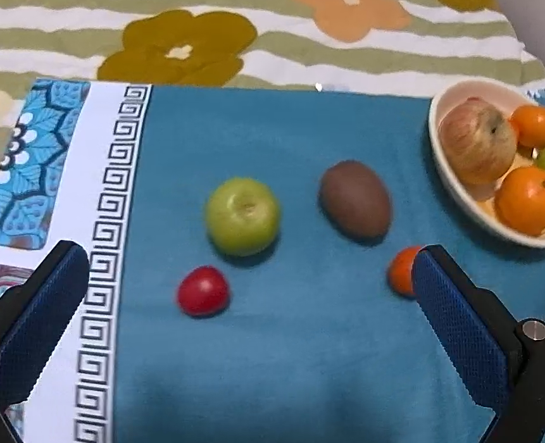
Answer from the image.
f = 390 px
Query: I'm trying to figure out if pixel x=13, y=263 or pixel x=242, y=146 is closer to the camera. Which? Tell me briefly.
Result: Of pixel x=13, y=263 and pixel x=242, y=146, the one in front from the camera's view is pixel x=13, y=263.
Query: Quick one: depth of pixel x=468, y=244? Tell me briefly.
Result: The distance from the camera to pixel x=468, y=244 is 30.8 cm.
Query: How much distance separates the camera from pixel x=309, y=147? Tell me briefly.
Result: The camera sees pixel x=309, y=147 at a depth of 33.7 cm.
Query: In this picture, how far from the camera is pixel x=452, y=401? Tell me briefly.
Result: The range from the camera to pixel x=452, y=401 is 24.9 cm.
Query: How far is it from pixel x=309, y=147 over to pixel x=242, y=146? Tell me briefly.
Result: The distance from pixel x=309, y=147 to pixel x=242, y=146 is 5.8 cm.
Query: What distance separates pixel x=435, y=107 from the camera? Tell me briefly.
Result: Pixel x=435, y=107 sits 33.1 cm from the camera.
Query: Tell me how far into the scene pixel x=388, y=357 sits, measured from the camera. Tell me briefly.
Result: Looking through the camera, pixel x=388, y=357 is about 26.2 cm away.
